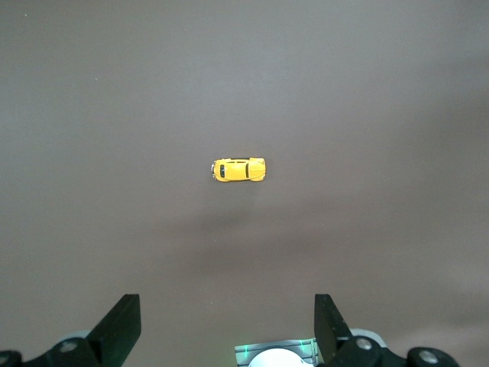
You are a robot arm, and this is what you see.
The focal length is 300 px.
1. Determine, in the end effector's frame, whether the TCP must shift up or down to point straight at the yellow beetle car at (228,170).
up
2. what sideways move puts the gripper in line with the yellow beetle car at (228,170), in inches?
left: 1.1 in
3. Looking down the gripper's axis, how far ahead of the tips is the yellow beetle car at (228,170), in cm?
43.3 cm
